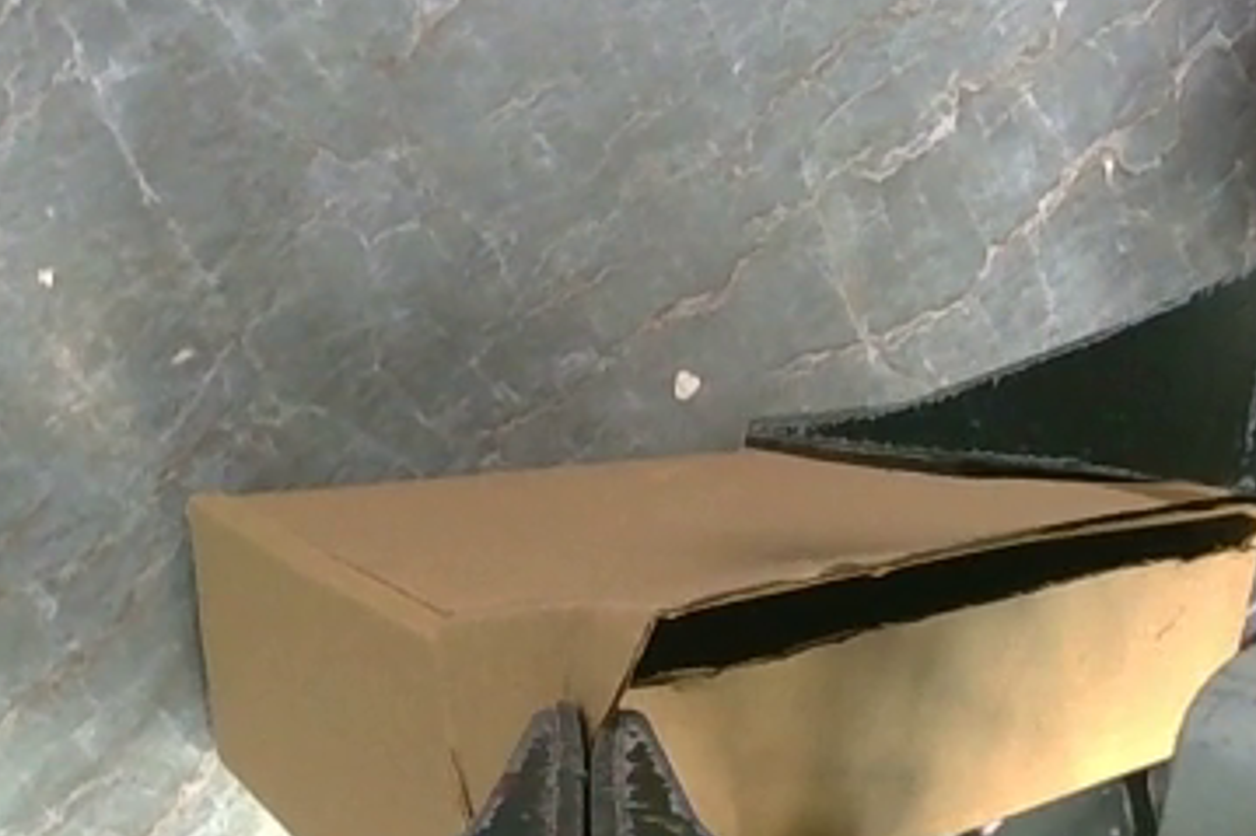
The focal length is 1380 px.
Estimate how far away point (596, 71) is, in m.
0.285
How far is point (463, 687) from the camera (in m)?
0.167
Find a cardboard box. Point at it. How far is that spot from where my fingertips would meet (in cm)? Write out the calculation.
Where the fingertips would meet: pixel (587, 749), depth: about 14.9 cm
Cardboard box: pixel (879, 662), depth: about 17.8 cm
Forward = object depth - fingertip depth = 17.8 - 14.9 = 2.9 cm
Right of the fingertips: about 3.7 cm
Down from the fingertips: about -0.7 cm
Distance = sqrt(forward^2 + right^2 + down^2) = sqrt(2.9^2 + 3.7^2 + (-0.7)^2) = 4.8 cm
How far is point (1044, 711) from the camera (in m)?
0.196
